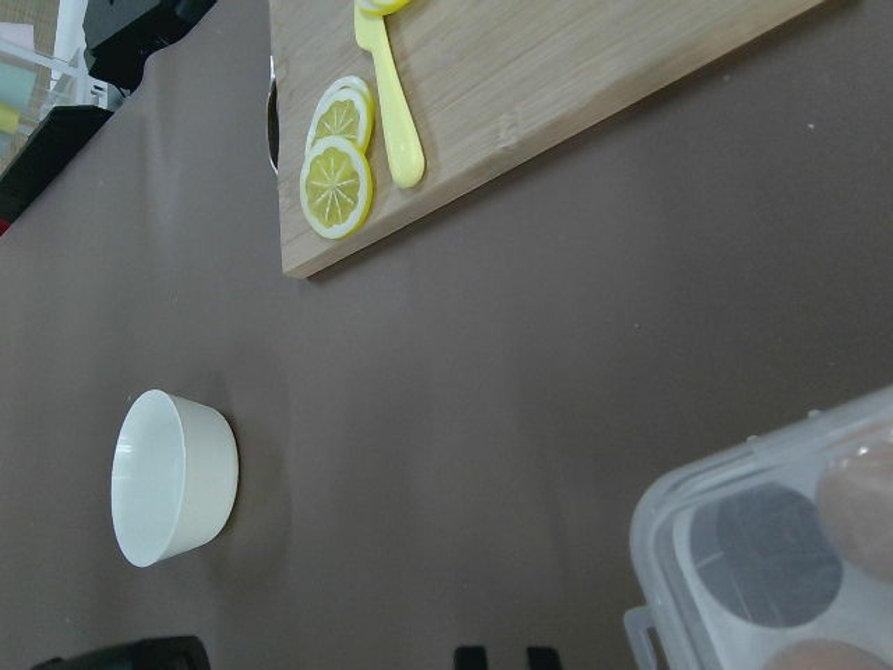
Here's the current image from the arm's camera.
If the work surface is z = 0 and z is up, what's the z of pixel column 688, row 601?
3.0 cm
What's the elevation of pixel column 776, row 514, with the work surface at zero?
2.8 cm
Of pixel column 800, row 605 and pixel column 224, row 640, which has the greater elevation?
pixel column 800, row 605
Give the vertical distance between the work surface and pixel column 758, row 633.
2.9 cm
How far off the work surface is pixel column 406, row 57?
1.9 cm
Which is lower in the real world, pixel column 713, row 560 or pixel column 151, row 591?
pixel column 151, row 591
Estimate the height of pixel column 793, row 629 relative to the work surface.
2.9 cm
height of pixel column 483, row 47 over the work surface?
1.8 cm
